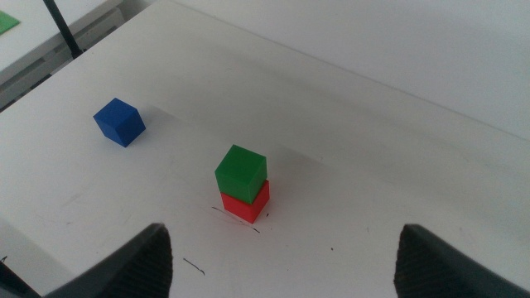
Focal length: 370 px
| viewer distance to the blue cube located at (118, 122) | 59.7 cm. |
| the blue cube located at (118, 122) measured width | 7.0 cm. |
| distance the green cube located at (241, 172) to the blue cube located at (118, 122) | 24.9 cm. |
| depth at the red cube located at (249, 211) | 51.3 cm. |
